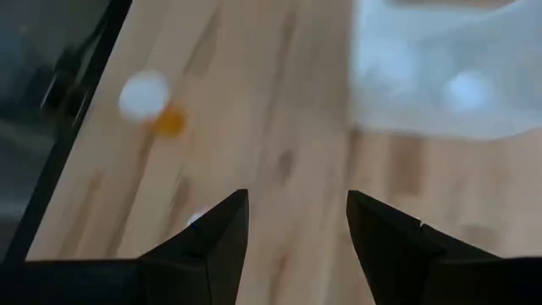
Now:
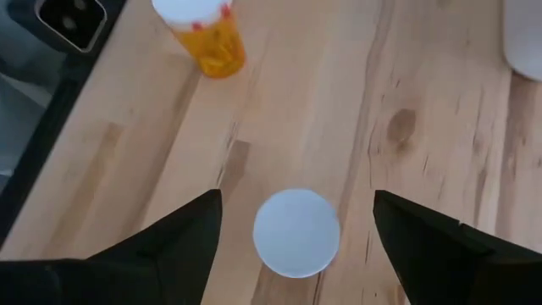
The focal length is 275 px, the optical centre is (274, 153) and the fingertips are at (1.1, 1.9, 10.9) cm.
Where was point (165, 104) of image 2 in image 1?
[131, 158]
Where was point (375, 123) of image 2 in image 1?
[269, 160]
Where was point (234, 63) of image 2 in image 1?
[178, 127]
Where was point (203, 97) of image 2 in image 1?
[159, 150]
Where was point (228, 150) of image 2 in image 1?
[177, 184]
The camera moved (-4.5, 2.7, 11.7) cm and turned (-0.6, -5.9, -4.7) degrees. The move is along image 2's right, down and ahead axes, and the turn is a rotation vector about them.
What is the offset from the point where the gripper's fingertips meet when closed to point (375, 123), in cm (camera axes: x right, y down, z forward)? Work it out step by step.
In image 1: (269, 160)
Lens distortion: small
Without the rotation = (269, 160) rotated by (0.6, 5.9, 4.7) degrees = (297, 158)
Parallax in x = 297 - 375 = -78 px
Pixels from centre = 297 - 274 = 23 px
Depth = (focal length * move right - pixels from centre * move ahead) / parallax = (275 * (-4.5) - 23 * 11.7) / (-78) = (-1237.5 - 269.1) / (-78) = -1506.6 / (-78) = 19.3 cm
Right of the camera = (x - centre x) * depth / focal length = (375 - 274) * 19.3 / 275 = 7.1 cm
Down from the camera = (y - centre y) * depth / focal length = (123 - 153) * 19.3 / 275 = -2.1 cm
From the fingertips = (right, down, depth) - fingertips = (7.1, -2.1, 19.3) - (1.1, 1.9, 10.9) = (6.0, -4.0, 8.4) cm
Would the fingertips close on that exact spot? no
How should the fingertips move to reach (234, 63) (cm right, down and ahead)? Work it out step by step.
In image 1: (178, 127)
Lens distortion: small
Without the rotation = (178, 127) rotated by (0.6, 5.9, 4.7) degrees = (211, 118)
Parallax in y = 118 - 63 = 55 px
Pixels from centre = 118 - 153 = -35 px
Depth = (focal length * move down - pixels from centre * move ahead) / parallax = (275 * 2.7 - (-35) * 11.7) / 55 = (742.5 - (-409.5)) / 55 = 1152 / 55 = 20.9 cm
Right of the camera = (x - centre x) * depth / focal length = (234 - 274) * 20.9 / 275 = -3.0 cm
Down from the camera = (y - centre y) * depth / focal length = (63 - 153) * 20.9 / 275 = -6.8 cm
From the fingertips = (right, down, depth) - fingertips = (-3.0, -6.8, 20.9) - (1.1, 1.9, 10.9) = (-4.1, -8.7, 10.0) cm
Would the fingertips close on that exact spot? no
